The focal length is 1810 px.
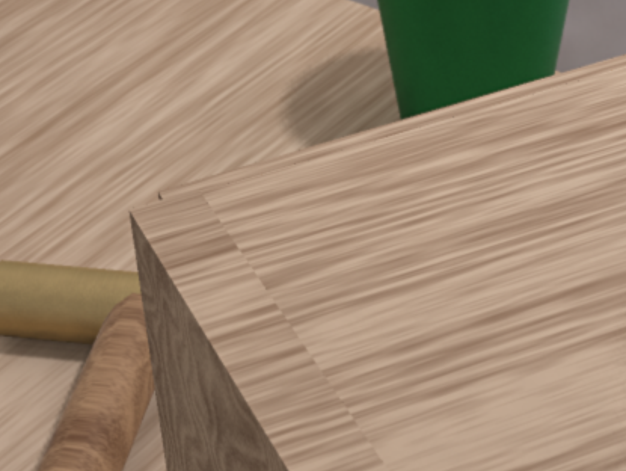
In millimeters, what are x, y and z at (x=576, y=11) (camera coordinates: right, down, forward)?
(171, -145, 1174)

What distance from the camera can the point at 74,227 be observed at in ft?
2.291

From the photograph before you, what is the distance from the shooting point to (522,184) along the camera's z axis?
1.108 feet

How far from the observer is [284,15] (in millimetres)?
815

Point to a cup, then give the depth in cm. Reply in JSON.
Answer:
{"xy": [475, 26], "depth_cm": 66.0}

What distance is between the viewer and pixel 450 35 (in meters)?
0.665

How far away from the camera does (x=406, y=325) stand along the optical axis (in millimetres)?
308

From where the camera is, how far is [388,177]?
0.342m

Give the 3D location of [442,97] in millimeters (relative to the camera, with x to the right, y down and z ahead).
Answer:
(49, -52, 688)

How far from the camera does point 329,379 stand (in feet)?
0.977

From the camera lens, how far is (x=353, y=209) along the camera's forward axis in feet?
1.098
